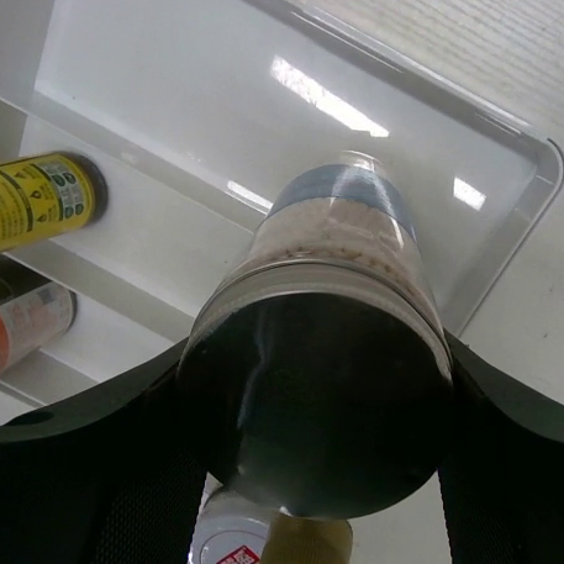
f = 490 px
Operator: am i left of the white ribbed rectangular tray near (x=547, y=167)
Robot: yes
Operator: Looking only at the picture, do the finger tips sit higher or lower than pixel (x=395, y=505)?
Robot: higher
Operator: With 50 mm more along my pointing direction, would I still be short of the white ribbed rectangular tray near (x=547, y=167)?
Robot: yes
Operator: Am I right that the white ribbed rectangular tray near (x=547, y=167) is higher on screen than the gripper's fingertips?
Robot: yes
